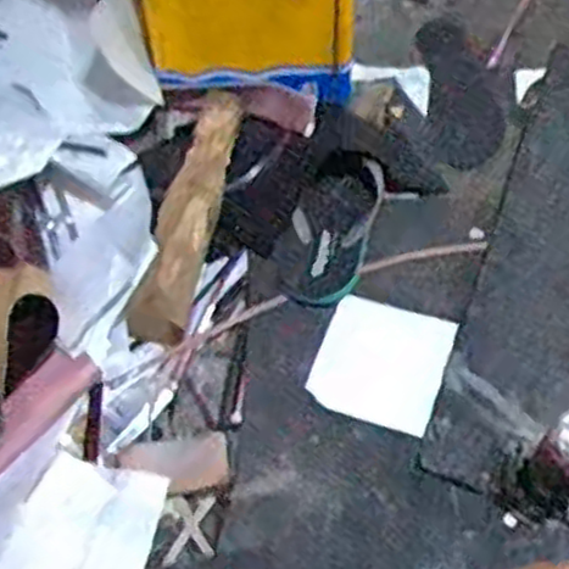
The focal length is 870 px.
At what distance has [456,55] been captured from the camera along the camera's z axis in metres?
1.080

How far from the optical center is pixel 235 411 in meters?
0.836

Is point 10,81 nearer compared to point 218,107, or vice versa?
point 218,107

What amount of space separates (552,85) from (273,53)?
34.4 cm

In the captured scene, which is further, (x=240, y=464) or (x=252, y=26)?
(x=252, y=26)

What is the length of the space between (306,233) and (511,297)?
22.2cm

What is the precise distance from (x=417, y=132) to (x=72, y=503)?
21.70 inches

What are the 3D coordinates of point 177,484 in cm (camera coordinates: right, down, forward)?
(-9.7, 18.1, 79.0)

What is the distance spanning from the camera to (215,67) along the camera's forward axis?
101.3cm

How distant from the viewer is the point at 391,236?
2.976 feet

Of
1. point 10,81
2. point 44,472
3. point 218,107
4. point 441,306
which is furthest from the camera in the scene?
point 10,81

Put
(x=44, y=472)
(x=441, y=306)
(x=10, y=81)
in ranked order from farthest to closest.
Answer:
1. (x=10, y=81)
2. (x=441, y=306)
3. (x=44, y=472)

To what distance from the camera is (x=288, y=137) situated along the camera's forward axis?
0.972m

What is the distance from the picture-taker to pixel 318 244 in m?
0.911

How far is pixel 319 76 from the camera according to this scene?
3.277 ft

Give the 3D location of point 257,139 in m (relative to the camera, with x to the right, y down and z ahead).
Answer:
(-0.030, -0.162, 0.967)

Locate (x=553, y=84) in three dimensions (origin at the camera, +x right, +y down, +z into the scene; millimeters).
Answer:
(330, -245, 1062)

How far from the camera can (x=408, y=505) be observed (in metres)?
0.788

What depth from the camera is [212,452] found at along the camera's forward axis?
2.659ft

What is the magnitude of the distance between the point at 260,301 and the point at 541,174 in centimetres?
36.0

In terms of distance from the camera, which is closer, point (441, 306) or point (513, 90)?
point (441, 306)

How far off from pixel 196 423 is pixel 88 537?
0.146m

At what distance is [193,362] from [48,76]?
1.543ft
